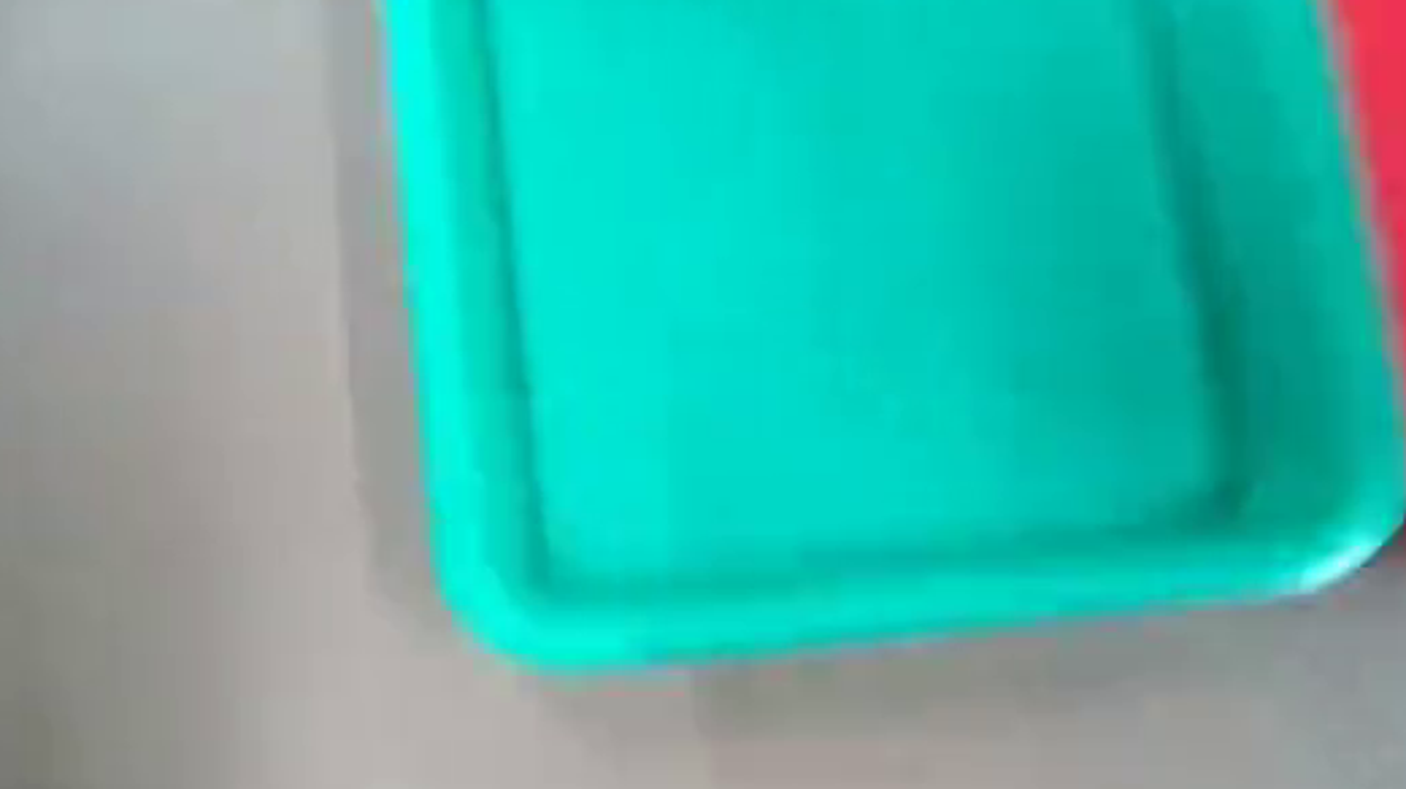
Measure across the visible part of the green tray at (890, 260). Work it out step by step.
True span ≈ 26.3 cm
Edges: (412, 279), (1355, 194)
Span in the image = √((1355 - 412)² + (279 - 194)²) = 947 px
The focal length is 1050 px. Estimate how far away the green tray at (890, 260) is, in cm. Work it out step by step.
Depth = focal length × true span / span in the image = 1050 × 26.3 / 947 = 29.2 cm
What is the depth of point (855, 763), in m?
0.305
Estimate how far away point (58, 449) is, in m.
0.330
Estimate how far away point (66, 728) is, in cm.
31.9
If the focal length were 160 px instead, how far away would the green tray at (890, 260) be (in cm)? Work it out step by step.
Depth = focal length × true span / span in the image = 160 × 26.3 / 947 = 4.4 cm
